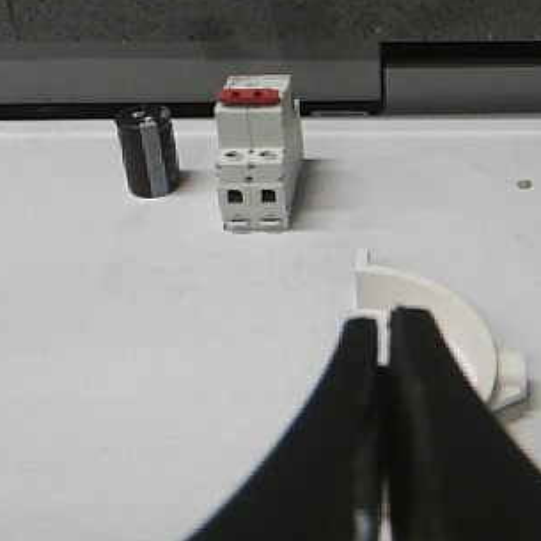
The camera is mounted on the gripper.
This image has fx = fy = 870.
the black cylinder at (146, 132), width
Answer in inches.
1.1 in

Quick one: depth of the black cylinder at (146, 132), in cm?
47.9 cm

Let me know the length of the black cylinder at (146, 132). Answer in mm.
52 mm

